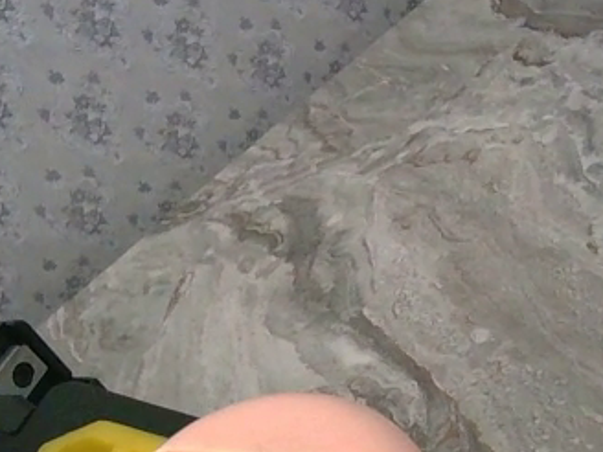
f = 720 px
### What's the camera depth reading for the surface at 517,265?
418 millimeters

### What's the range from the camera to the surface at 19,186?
654 millimeters

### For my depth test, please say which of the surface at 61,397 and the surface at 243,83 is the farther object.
the surface at 243,83

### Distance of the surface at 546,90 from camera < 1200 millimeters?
yes

